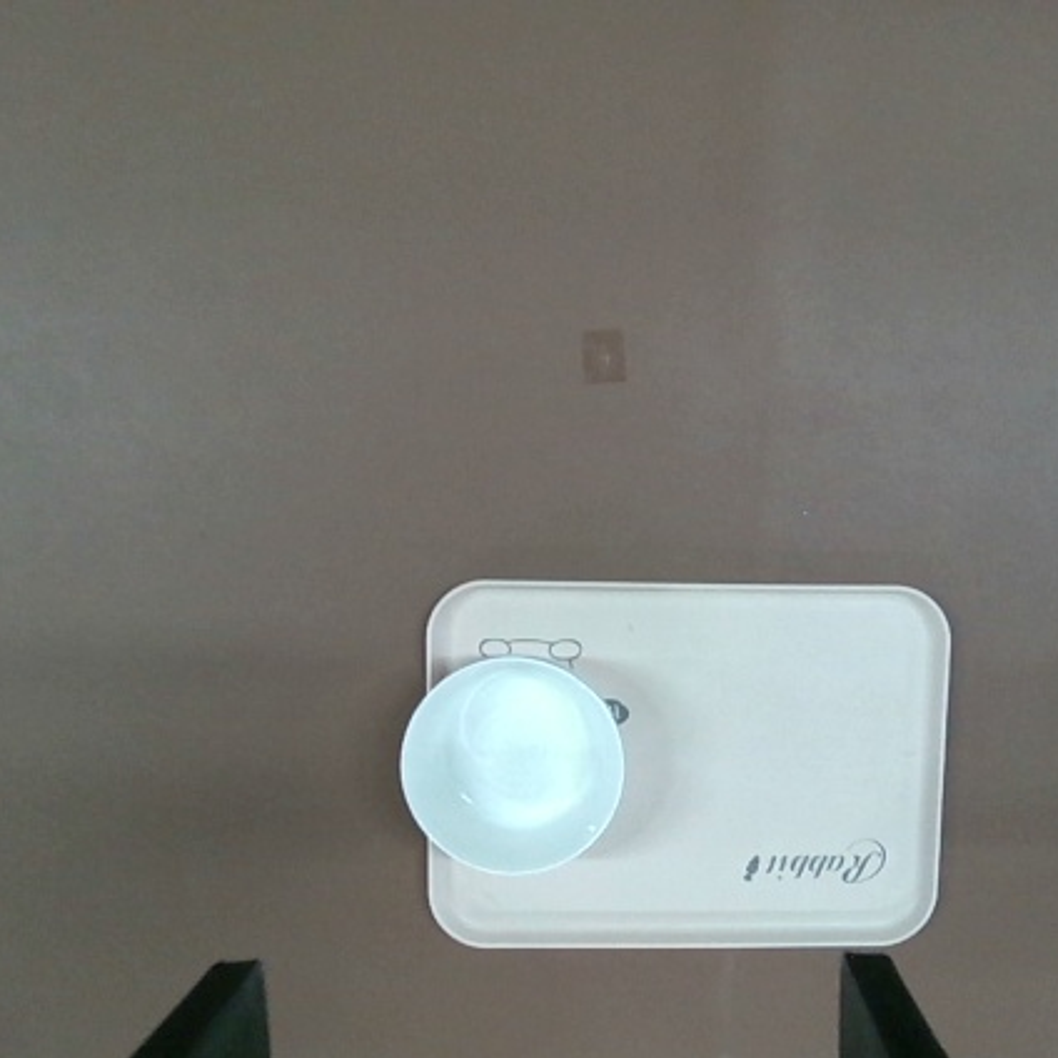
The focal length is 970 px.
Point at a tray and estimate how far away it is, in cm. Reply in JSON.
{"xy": [779, 709], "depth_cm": 57.5}
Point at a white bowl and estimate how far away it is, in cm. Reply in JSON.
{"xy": [515, 747], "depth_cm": 55.6}
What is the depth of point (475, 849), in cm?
53.0
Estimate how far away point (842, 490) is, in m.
0.564
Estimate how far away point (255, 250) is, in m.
0.539
